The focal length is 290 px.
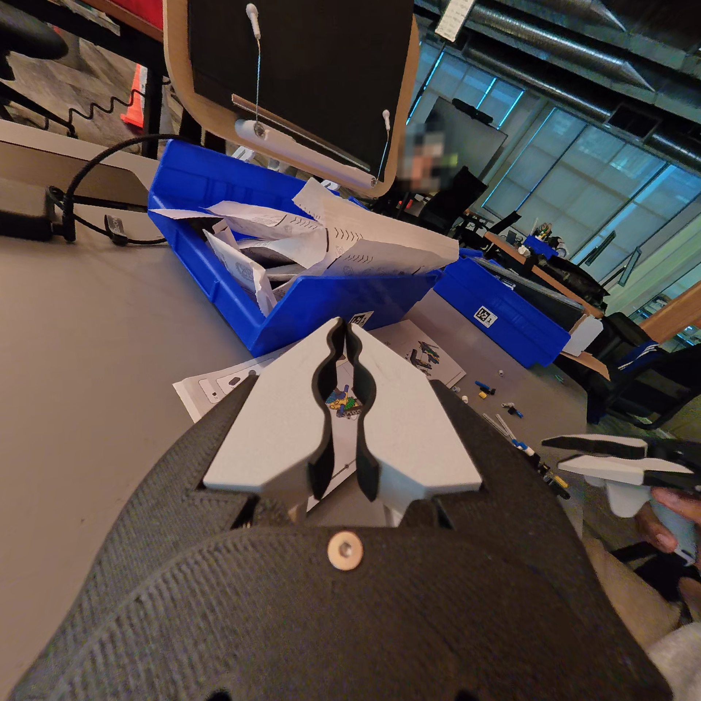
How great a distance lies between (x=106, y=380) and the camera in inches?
7.69

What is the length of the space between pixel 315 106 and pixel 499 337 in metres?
0.519

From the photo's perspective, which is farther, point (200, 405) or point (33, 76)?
point (33, 76)

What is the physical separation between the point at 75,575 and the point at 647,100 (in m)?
6.319

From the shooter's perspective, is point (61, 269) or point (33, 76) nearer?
point (61, 269)

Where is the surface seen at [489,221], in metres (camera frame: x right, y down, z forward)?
(2.296, -2.145, 4.873)

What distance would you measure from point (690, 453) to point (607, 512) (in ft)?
6.368

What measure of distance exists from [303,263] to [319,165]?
0.171 metres

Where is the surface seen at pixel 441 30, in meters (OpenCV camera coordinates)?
(0.685, -2.419, 2.220)

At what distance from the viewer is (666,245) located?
4.993 m

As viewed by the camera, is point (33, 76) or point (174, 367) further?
point (33, 76)

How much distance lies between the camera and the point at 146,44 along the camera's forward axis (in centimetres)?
116.3

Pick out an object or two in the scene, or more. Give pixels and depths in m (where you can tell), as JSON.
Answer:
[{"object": "black cable", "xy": [70, 197]}, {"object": "open instruction booklet", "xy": [436, 356], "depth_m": 0.442}, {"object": "blue bin", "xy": [322, 303], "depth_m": 0.255}]

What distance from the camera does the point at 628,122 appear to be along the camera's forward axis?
457.7cm

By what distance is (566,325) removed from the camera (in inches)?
22.88

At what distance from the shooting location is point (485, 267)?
647 mm

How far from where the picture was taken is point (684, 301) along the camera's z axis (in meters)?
2.091

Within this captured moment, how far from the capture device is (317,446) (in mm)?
73
